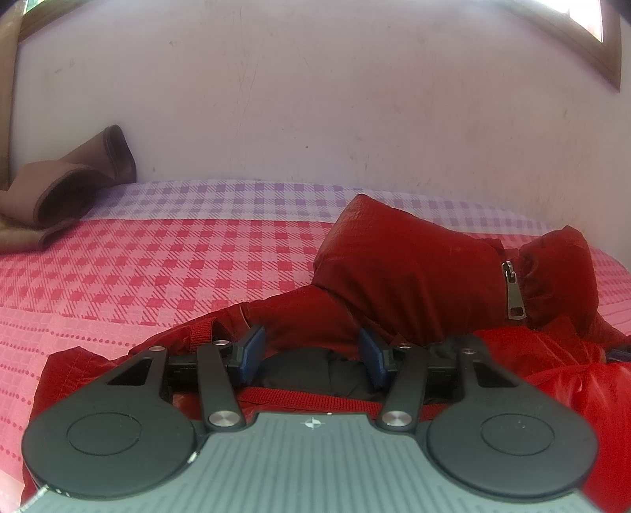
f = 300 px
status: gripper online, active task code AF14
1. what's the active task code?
the active task code is AF14.
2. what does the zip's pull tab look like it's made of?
silvery metal
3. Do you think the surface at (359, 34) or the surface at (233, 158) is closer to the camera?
the surface at (359, 34)
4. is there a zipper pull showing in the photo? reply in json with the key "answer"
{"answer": "yes"}
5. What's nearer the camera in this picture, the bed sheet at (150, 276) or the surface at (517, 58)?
the bed sheet at (150, 276)
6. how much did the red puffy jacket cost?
can't tell from the photo
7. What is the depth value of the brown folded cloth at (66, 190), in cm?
27.5 centimeters
